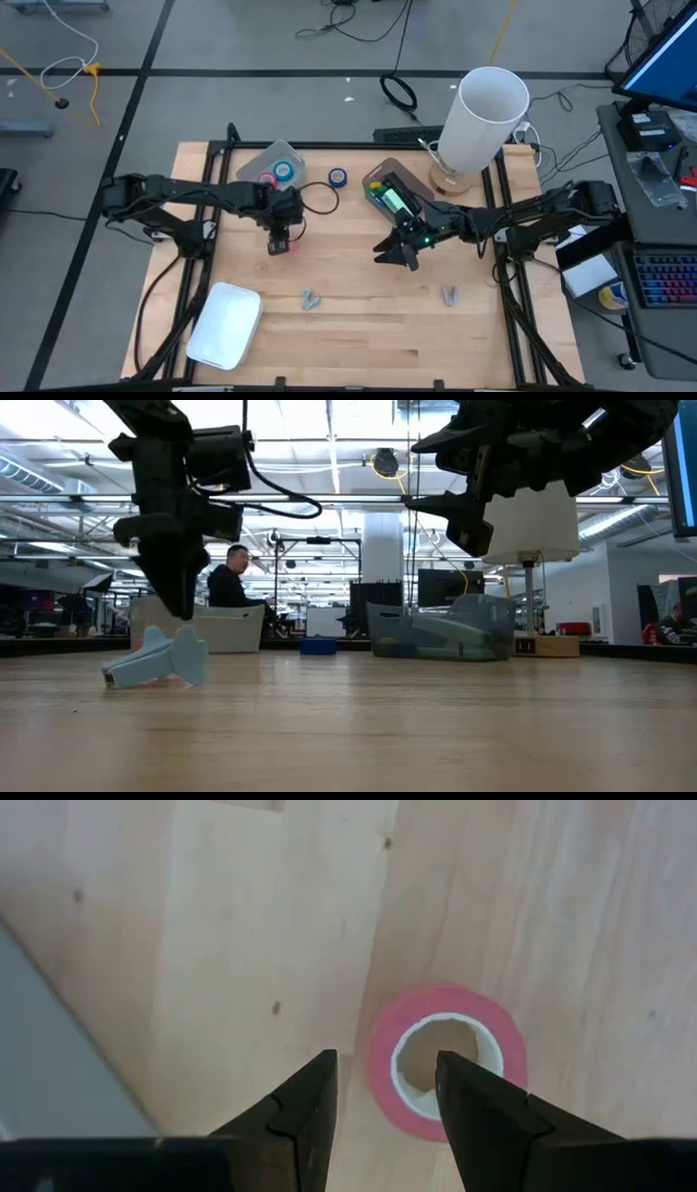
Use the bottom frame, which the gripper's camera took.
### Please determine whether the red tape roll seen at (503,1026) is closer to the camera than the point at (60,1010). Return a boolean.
True

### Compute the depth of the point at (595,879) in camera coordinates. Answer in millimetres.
146

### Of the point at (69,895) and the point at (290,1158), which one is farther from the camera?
point at (69,895)

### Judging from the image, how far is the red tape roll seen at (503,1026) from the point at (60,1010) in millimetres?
189

